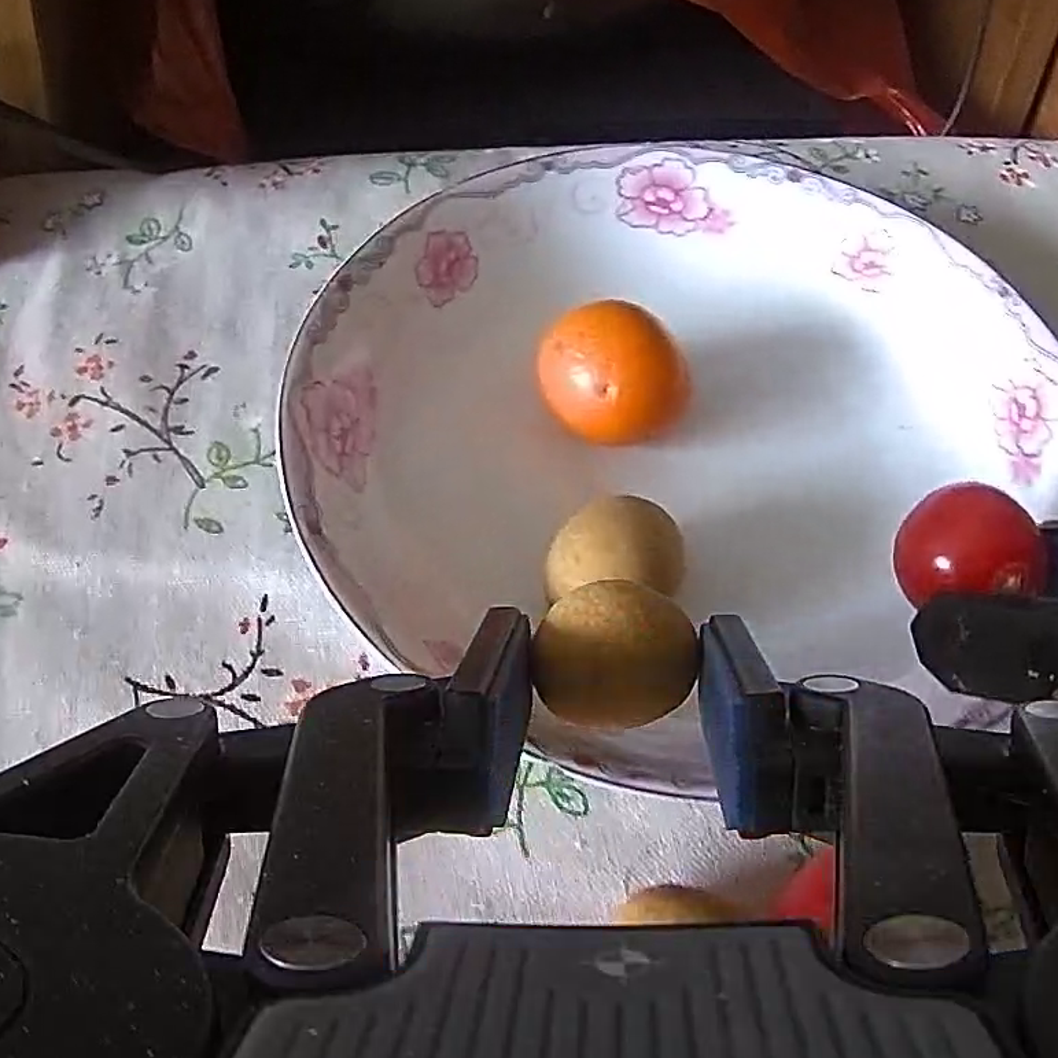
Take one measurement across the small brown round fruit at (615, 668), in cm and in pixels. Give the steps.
Real span ≈ 2.2 cm
Opposite edges: (615, 579), (615, 727)
Apparent span = 727 - 579 = 148 px
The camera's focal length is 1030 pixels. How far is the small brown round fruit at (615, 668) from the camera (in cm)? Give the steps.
Distance from the camera = focal length × real span / apparent span = 1030 × 2.2 / 148 = 15.3 cm
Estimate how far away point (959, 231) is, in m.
0.324
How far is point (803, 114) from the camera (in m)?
0.420
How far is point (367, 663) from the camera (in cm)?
20.4
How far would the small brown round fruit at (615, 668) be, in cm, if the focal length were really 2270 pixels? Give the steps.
Distance from the camera = focal length × real span / apparent span = 2270 × 2.2 / 148 = 33.7 cm
